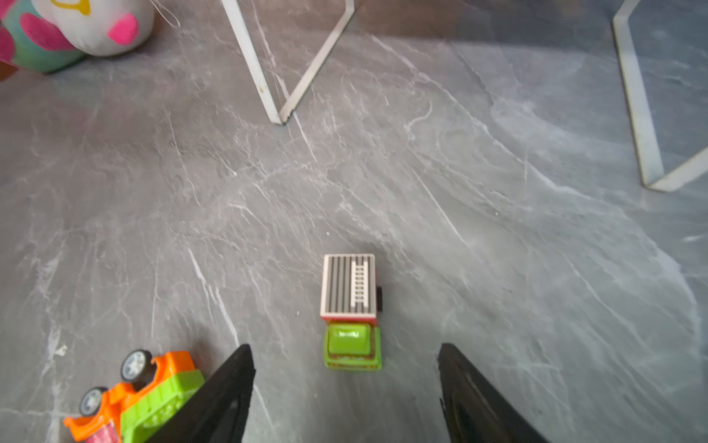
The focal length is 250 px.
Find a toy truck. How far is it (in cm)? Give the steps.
Location: (350, 306)
Endpoints: (320, 312), (377, 312)
Span in pixels = 377 − 320 = 57 px
True span ≈ 2.7 cm
Distance from the camera = focal length × true span / span in pixels = 250 × 2.7 / 57 = 11.8 cm
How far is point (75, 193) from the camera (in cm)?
22.4
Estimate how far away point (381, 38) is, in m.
0.283
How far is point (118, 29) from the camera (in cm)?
29.2
